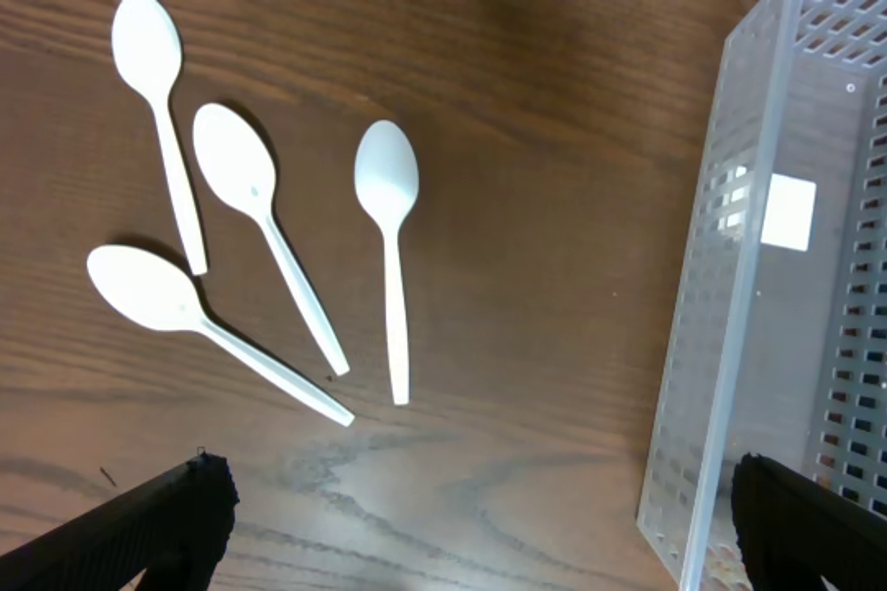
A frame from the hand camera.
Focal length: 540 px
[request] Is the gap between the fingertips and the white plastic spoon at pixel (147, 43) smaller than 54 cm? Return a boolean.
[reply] True
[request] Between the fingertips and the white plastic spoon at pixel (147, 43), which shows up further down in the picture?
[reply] The fingertips
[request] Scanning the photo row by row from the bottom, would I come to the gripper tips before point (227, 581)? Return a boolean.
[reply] False
